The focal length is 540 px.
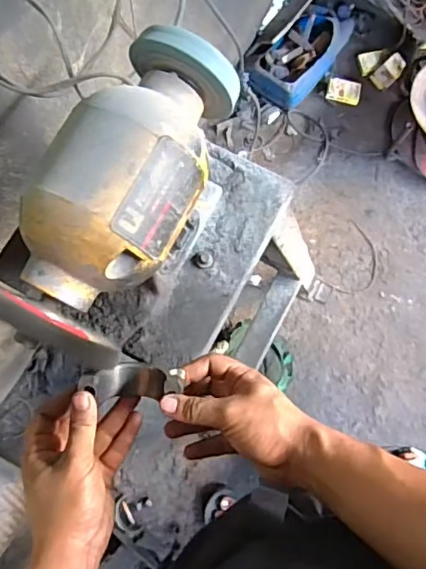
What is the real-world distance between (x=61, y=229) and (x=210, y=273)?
0.205 meters

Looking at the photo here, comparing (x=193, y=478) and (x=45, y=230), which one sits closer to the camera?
(x=45, y=230)

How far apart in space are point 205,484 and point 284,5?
1.279 metres

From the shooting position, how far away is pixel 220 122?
1.459 meters

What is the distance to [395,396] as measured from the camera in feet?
4.321

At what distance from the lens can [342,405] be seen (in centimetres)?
132.5

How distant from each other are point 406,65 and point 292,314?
0.749 meters

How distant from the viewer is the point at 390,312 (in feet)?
4.415

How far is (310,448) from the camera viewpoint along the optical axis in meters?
0.418

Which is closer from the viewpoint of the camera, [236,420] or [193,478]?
[236,420]

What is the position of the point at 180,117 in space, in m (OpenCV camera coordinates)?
(-0.028, -0.142, 0.447)

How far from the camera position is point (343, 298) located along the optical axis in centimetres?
136.1

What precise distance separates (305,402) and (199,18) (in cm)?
92.0

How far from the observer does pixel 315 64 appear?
4.568ft

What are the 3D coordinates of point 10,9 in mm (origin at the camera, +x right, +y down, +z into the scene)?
(-275, -374, 700)

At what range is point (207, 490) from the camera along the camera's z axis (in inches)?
51.85

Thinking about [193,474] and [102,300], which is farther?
[193,474]

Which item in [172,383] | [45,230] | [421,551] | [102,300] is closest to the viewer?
[421,551]

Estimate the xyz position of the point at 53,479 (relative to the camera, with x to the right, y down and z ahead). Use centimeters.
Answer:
(-12.4, 15.1, 43.4)

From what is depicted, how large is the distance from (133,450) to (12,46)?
0.942 meters

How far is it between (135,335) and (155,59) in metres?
0.277

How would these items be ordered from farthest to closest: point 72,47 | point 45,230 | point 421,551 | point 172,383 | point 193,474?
point 193,474 → point 72,47 → point 172,383 → point 45,230 → point 421,551

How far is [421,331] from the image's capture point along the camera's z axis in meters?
1.337
